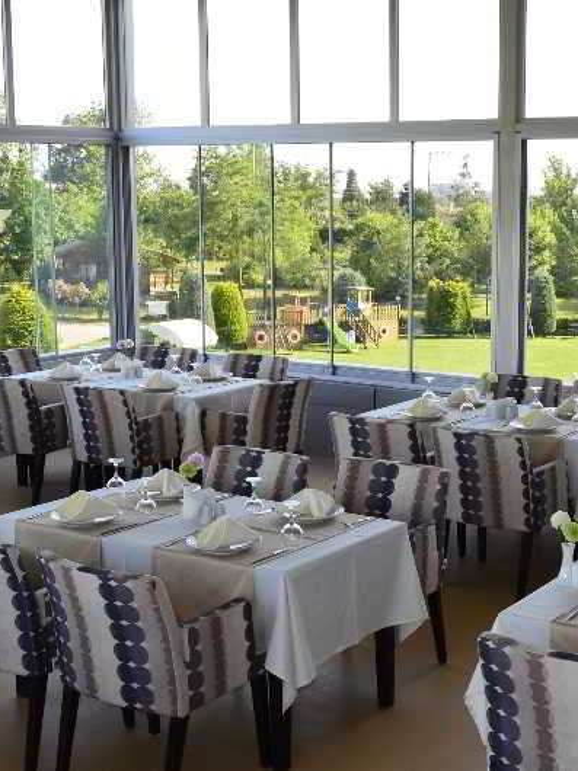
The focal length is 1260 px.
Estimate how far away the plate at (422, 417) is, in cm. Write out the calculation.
Opposite edges: (403, 414), (443, 416)
Physical size ≈ 22.8 cm
Apparent size = sqrt((443 - 403)^2 + (416 - 414)^2) = 40 px
Distance from the camera = focal length * physical size / apparent size = 1260 * 22.8 / 40 = 718.2 cm
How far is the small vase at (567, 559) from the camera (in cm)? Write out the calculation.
Opposite edges: (569, 542), (565, 580)
Physical size ≈ 12.8 cm
Apparent size = sqrt((569 - 565)^2 + (580 - 542)^2) = 38 px
Distance from the camera = focal length * physical size / apparent size = 1260 * 12.8 / 38 = 424.4 cm
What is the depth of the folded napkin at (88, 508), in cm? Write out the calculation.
Opposite edges: (51, 513), (117, 510)
Physical size ≈ 26.1 cm
Apparent size = sqrt((117 - 51)^2 + (513 - 510)^2) = 66 px
Distance from the camera = focal length * physical size / apparent size = 1260 * 26.1 / 66 = 498.3 cm
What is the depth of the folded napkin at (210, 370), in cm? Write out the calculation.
Opposite edges: (193, 372), (227, 372)
Physical size ≈ 23.4 cm
Apparent size = 227 - 193 = 34 px
Distance from the camera = focal length * physical size / apparent size = 1260 * 23.4 / 34 = 867.2 cm
